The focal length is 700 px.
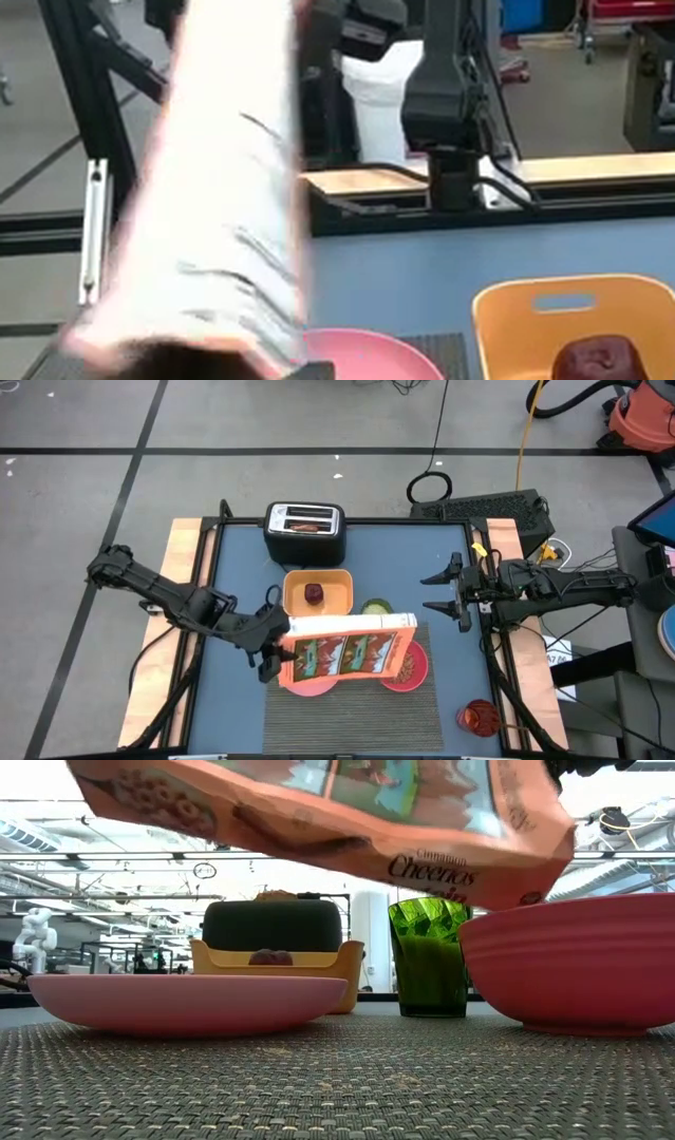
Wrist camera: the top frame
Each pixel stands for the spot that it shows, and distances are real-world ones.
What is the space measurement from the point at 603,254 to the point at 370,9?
378 millimetres

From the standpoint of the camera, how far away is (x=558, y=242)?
0.690m

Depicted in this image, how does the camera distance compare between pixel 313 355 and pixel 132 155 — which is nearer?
pixel 313 355

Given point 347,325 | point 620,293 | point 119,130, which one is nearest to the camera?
point 620,293

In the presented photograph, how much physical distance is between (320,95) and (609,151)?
4.214 feet

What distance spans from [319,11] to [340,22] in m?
0.018

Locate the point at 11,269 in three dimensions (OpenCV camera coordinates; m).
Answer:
(-1.163, 0.296, 2.649)

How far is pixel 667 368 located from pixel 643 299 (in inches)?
2.03

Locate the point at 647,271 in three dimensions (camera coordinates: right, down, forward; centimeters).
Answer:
(29.4, 7.6, 61.9)

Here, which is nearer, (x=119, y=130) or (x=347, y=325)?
(x=347, y=325)

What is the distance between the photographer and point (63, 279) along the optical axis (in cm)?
251.8

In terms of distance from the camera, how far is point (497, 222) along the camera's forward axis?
737 millimetres

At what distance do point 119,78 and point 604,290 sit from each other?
19.76 inches

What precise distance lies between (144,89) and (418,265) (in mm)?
317

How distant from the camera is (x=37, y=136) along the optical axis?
3741 millimetres

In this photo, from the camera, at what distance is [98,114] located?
0.733 m

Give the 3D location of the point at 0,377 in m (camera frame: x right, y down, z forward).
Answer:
(-0.939, 0.532, 2.034)

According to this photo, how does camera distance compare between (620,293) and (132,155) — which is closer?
(620,293)

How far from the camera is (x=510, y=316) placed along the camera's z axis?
1.621ft

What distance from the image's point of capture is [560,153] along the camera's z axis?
3009 mm

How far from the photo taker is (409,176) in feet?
2.820

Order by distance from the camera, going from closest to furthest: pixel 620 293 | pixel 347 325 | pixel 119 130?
pixel 620 293 < pixel 347 325 < pixel 119 130

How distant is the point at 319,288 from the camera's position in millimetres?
669
